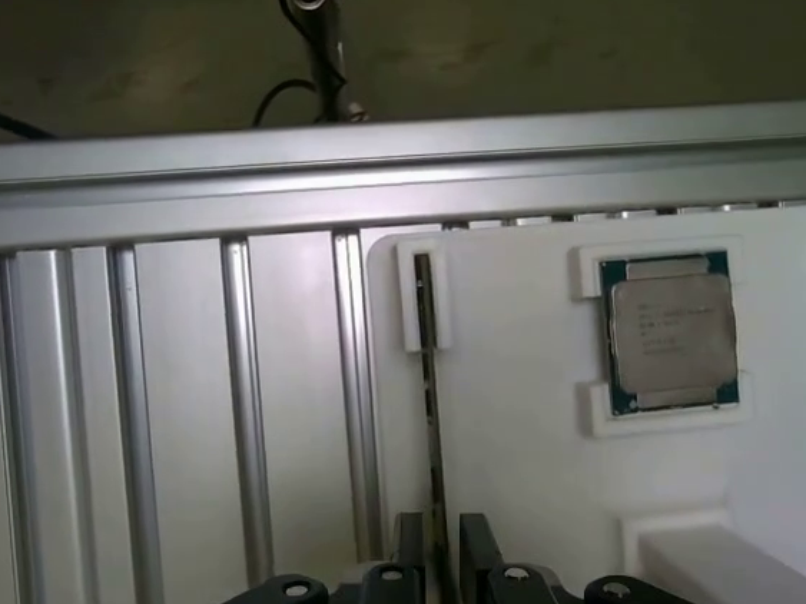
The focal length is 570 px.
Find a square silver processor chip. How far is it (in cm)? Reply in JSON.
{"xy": [670, 324], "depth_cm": 18.6}
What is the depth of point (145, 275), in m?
0.197
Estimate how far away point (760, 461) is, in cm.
20.0
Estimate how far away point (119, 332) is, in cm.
19.8
